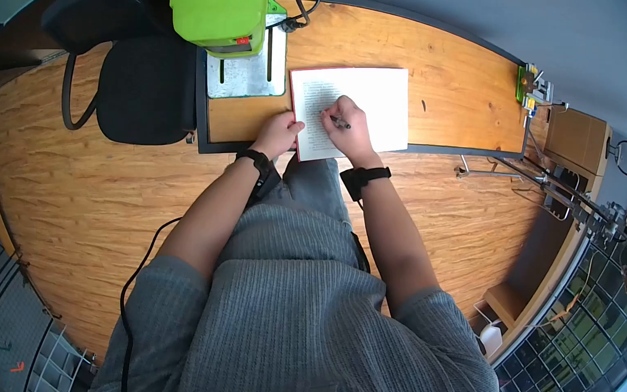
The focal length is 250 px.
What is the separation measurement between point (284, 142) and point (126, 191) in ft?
4.86

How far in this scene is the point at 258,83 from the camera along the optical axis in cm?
48.9

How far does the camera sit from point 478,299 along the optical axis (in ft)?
10.65

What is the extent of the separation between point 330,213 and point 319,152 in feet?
0.50

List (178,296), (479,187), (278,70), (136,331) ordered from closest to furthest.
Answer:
(136,331), (178,296), (278,70), (479,187)

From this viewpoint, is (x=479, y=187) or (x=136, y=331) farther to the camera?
(x=479, y=187)

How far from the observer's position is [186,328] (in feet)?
0.69

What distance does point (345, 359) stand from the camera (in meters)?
0.22

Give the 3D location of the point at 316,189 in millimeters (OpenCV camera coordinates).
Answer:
(8, -15, 599)

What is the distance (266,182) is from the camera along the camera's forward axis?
489 millimetres

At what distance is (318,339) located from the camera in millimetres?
238

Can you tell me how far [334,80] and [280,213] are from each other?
12.83 inches

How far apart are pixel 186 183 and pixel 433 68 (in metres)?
1.44

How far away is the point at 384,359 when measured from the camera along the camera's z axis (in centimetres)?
21.9

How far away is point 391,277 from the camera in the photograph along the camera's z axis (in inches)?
15.64

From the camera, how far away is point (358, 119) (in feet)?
1.51

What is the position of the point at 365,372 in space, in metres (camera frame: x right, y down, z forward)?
(0.052, 0.175, 0.200)

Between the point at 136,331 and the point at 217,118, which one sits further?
the point at 217,118

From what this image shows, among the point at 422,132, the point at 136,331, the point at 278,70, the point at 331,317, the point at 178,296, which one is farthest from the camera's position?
the point at 422,132

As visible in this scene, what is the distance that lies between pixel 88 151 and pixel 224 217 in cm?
161.5

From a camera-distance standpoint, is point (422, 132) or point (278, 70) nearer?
point (278, 70)

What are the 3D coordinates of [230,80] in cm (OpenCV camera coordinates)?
(-17.7, -24.4, 47.4)

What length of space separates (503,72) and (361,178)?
74.0 cm
